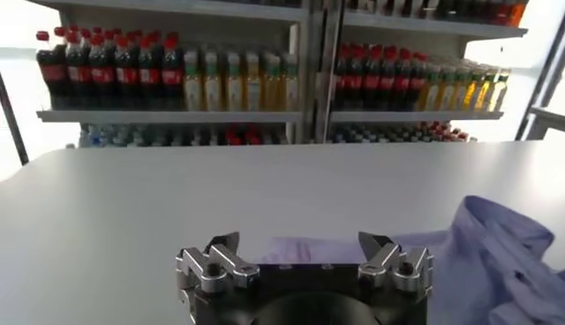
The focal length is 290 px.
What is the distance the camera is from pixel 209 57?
3.356ft

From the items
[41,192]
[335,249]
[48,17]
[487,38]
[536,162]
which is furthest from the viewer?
[487,38]

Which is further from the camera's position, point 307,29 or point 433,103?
point 433,103

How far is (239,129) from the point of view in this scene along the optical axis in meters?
1.272

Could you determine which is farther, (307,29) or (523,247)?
(307,29)

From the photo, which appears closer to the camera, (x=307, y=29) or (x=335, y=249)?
(x=335, y=249)

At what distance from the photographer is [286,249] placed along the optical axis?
12.63 inches

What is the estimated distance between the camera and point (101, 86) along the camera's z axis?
969 millimetres

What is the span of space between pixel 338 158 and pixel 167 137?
35.73 inches

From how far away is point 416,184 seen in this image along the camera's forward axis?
489mm

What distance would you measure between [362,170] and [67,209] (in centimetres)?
44.6

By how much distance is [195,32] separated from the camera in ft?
4.077

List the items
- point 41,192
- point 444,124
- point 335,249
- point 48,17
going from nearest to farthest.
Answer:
point 335,249 < point 41,192 < point 48,17 < point 444,124

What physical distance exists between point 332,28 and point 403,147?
521mm

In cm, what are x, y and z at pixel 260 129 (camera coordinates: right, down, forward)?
(-9.9, -17.2, 132.8)

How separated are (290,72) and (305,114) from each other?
6.53 inches

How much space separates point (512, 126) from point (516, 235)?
2.347 metres

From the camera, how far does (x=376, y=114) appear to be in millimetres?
1201

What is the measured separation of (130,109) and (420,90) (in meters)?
1.151

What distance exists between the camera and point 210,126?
129.4 centimetres

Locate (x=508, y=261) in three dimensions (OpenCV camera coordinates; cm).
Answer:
(17.5, 7.3, 22.4)

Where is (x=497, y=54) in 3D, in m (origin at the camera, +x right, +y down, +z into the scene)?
(1.030, -0.541, 1.383)

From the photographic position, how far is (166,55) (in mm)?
976
